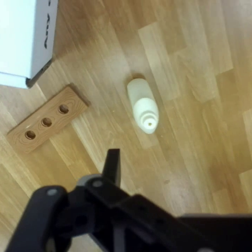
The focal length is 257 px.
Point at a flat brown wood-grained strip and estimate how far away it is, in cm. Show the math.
Position in the image: (55, 115)
Opposite edges: (37, 109), (56, 133)
Span in the image = √((56 - 37)² + (133 - 109)²) = 31 px
Actual span ≈ 4.1 cm
Depth = focal length · actual span / span in the image = 257 · 4.1 / 31 = 34.0 cm
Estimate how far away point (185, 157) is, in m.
0.406
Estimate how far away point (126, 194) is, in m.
0.106
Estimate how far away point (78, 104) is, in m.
0.336
